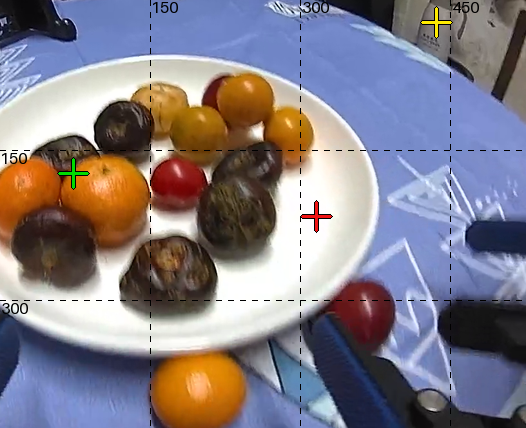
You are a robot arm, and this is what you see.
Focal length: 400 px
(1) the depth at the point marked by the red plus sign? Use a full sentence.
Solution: The camera sees the point marked by the red plus sign at a depth of 23.9 cm.
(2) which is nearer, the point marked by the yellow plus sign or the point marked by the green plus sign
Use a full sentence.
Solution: Of the point marked by the yellow plus sign and the point marked by the green plus sign, the camera is closer to the point marked by the green plus sign.
